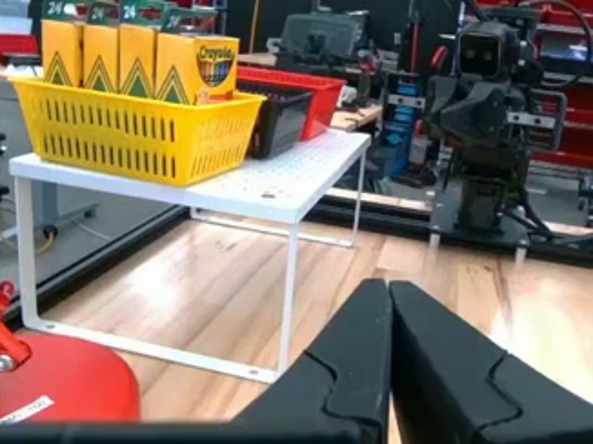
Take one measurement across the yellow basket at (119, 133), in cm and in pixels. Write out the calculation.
Real span ~ 15.6 cm
Opposite edges: (28, 126), (248, 142)
Span in the image = sqrt((248 - 28)**2 + (142 - 126)**2) = 221 px
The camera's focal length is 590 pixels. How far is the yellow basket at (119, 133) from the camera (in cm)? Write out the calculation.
Distance = focal length * real span / span in the image = 590 * 15.6 / 221 = 41.6 cm
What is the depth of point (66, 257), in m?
0.563
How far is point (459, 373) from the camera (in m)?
0.069
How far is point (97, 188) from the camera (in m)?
0.415
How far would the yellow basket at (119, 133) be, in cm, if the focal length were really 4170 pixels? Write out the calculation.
Distance = focal length * real span / span in the image = 4170 * 15.6 / 221 = 294.4 cm
